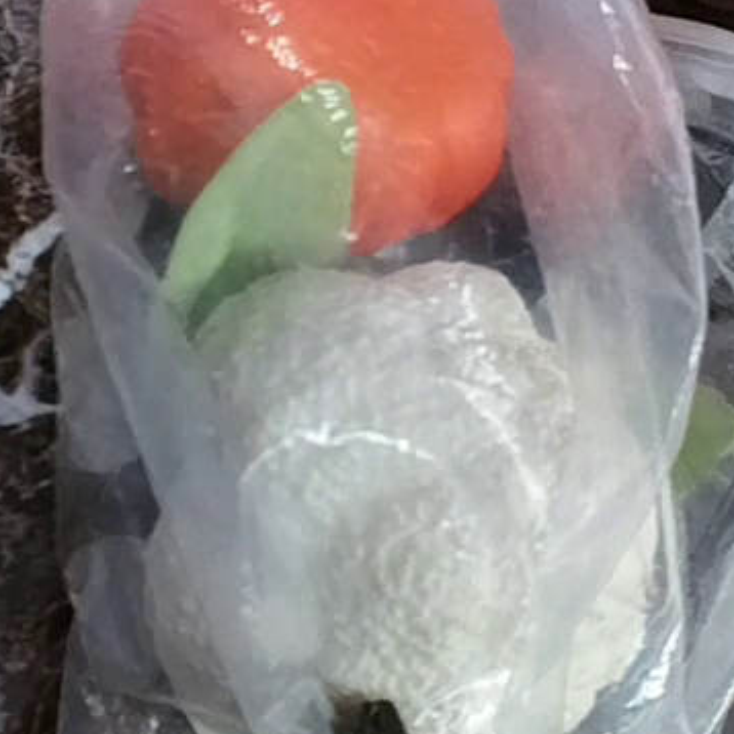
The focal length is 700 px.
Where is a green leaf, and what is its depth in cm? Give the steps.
Pixel: (271, 212)
Edges: (179, 314), (357, 136)
Size in pixels = √((357 - 179)² + (314 - 136)²) = 252 px
Real size ≈ 3.9 cm
Depth = focal length · real size / size in pixels = 700 · 3.9 / 252 = 10.8 cm
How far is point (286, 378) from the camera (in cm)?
8.9
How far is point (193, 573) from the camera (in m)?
0.09
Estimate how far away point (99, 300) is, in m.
0.12
